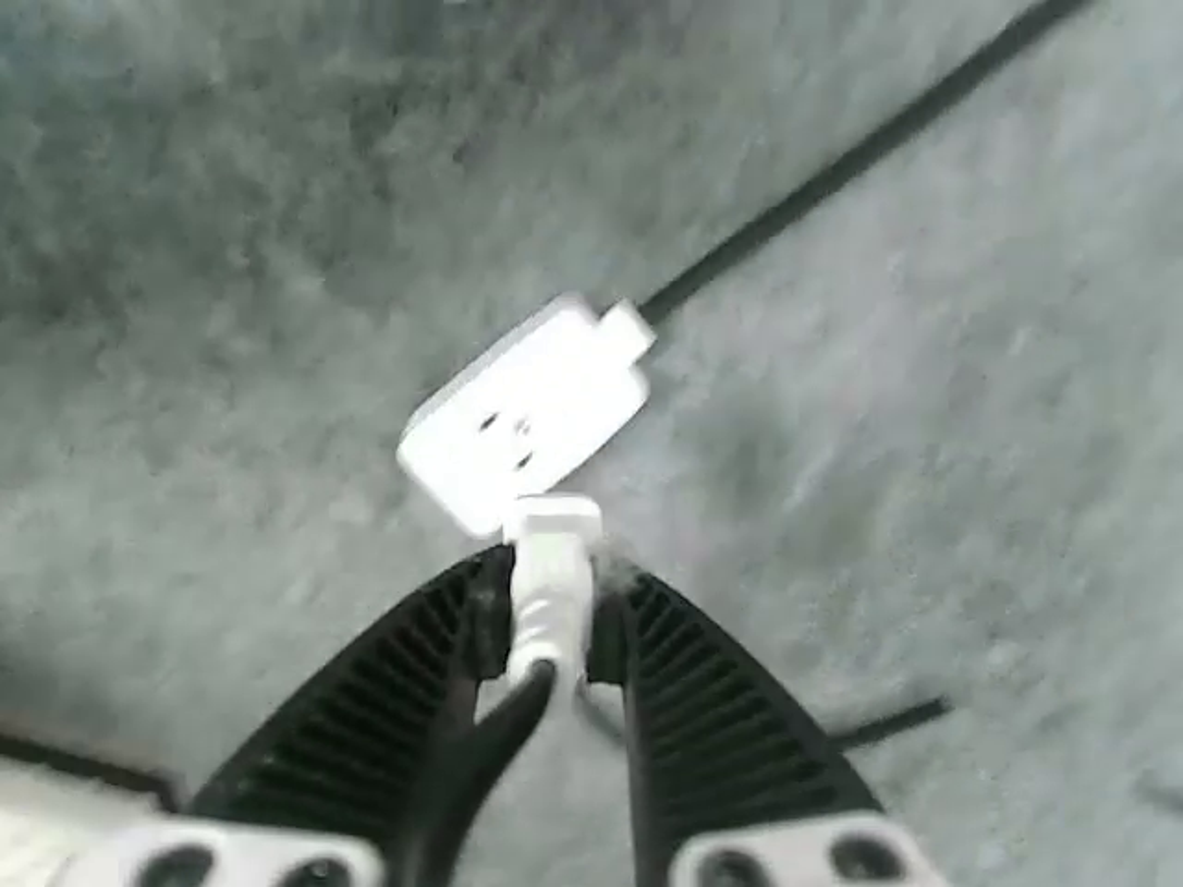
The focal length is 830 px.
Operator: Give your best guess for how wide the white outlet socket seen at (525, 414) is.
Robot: About 35 mm
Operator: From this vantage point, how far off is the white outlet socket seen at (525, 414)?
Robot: About 193 mm
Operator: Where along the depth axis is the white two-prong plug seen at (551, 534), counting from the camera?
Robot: About 131 mm
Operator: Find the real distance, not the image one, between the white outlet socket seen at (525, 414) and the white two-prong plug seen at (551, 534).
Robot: About 66 mm
